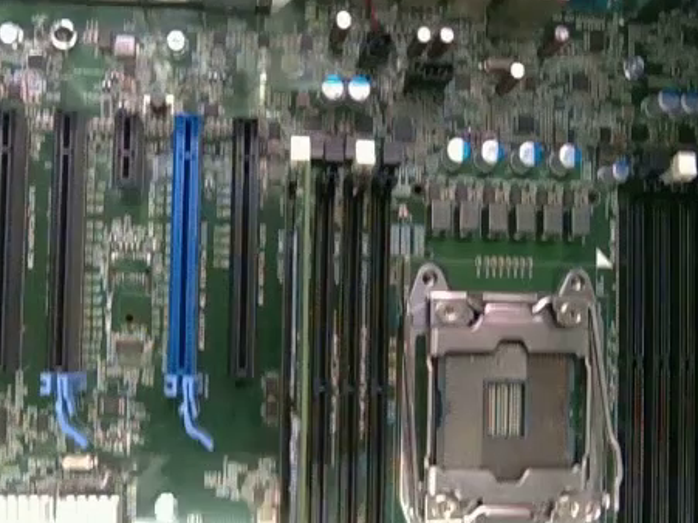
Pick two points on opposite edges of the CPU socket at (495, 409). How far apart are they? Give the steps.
Actual size ~ 7.9 cm
Edge pixels: (400, 409), (610, 409)
Apparent size = 610 - 400 = 210 px
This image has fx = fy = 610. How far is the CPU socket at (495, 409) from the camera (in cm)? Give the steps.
Distance from the camera = focal length * actual size / apparent size = 610 * 7.9 / 210 = 22.9 cm
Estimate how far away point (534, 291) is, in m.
0.227
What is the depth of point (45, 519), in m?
0.207
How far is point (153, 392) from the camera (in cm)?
21.8
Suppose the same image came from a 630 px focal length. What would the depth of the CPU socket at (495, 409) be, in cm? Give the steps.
Distance from the camera = focal length * actual size / apparent size = 630 * 7.9 / 210 = 23.7 cm
